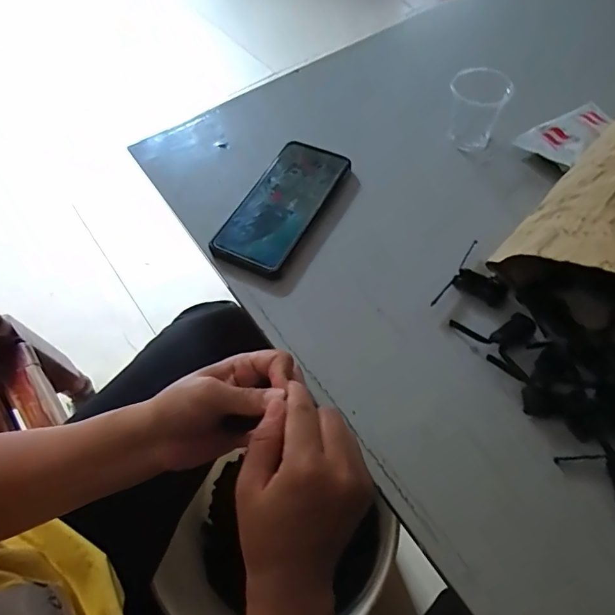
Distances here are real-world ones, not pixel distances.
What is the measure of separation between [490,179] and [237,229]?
0.917 ft

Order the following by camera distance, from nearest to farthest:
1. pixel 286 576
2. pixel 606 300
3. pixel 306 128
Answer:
1. pixel 286 576
2. pixel 606 300
3. pixel 306 128

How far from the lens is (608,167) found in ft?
1.216

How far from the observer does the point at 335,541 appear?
25.9 cm

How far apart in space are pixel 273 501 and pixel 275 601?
6.1 cm

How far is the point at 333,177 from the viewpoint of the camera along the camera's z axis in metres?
0.466

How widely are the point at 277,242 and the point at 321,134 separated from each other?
352 millimetres

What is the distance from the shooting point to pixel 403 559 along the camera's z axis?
0.502 meters

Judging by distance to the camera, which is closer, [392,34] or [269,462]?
[269,462]

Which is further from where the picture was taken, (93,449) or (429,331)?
(429,331)

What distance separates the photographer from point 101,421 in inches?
13.22

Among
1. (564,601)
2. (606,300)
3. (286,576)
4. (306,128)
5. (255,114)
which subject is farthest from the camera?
(306,128)

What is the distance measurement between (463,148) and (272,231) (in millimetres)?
245

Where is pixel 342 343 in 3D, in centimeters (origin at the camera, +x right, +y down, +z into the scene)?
(3.2, 3.3, 40.1)

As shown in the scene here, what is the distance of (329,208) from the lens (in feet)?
1.494

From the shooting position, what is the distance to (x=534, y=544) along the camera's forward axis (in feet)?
1.034

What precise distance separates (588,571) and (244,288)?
34.2 centimetres

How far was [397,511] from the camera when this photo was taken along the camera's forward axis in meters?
0.317

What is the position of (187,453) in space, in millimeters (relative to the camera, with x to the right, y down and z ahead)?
(-87, 105, 323)

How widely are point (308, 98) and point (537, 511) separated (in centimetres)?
58.4

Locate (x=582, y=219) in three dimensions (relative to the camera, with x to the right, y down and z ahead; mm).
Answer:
(222, -71, 349)

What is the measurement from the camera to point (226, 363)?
33.7cm

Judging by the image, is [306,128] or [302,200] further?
[306,128]
